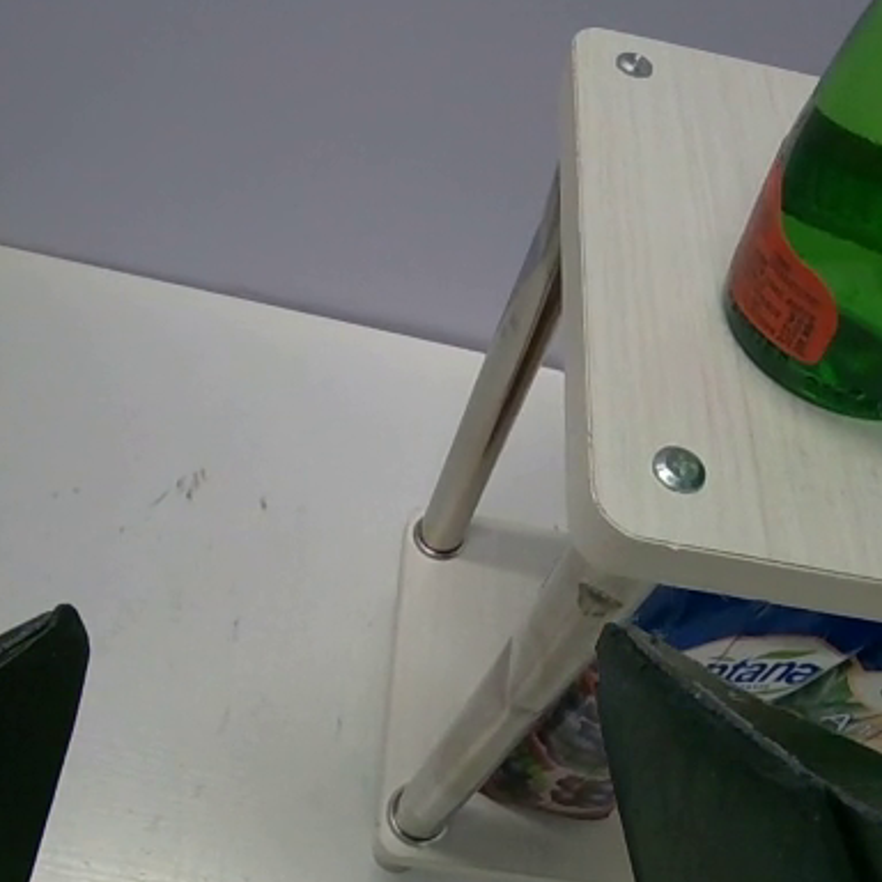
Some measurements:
In this image, is the chrome leg at (531, 308) less than 20 centimetres from the tips of the fingers? Reply YES or NO.
NO
